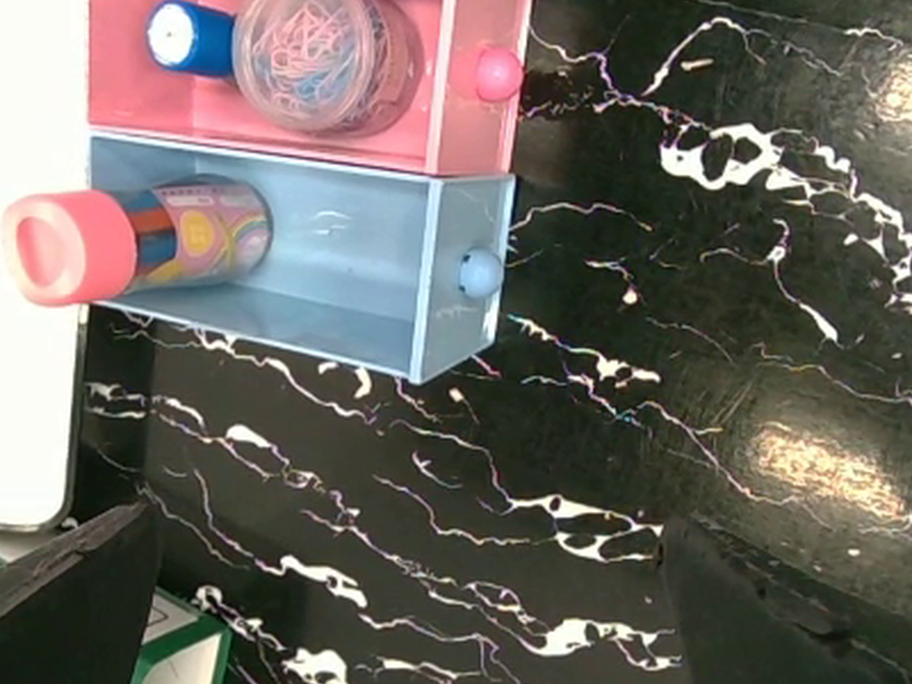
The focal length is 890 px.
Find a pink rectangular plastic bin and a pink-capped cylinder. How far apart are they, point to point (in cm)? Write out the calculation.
Pink rectangular plastic bin: pixel (466, 5), depth ≈ 29.9 cm
Pink-capped cylinder: pixel (80, 245), depth ≈ 31.7 cm
Gap across the image ≈ 15.7 cm
Depth gap = 31.7 − 29.9 = 1.8 cm
Straight-line distance = √(gap across the image² + depth gap²) = √(15.7² + 1.8²) = 15.8 cm
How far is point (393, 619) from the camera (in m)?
0.446
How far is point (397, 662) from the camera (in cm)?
45.0
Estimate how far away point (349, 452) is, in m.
0.436
